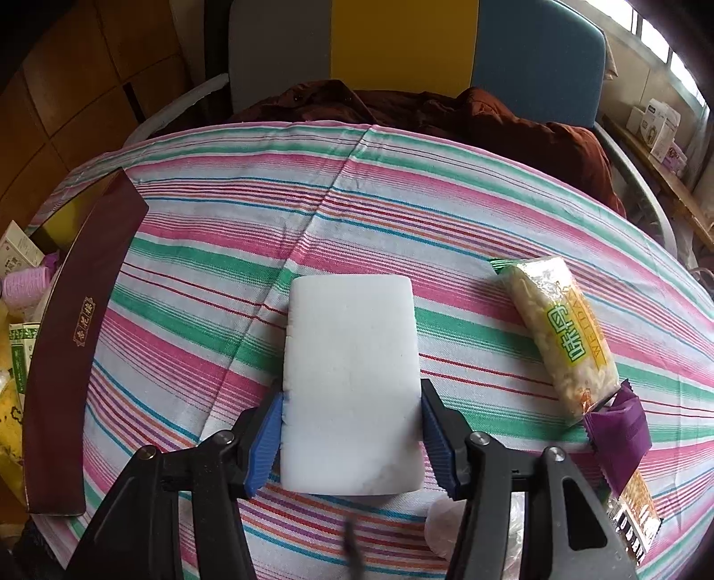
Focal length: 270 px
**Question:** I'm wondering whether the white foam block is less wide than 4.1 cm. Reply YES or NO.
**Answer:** NO.

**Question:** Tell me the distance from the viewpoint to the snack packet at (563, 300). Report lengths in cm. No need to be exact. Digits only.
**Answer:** 13

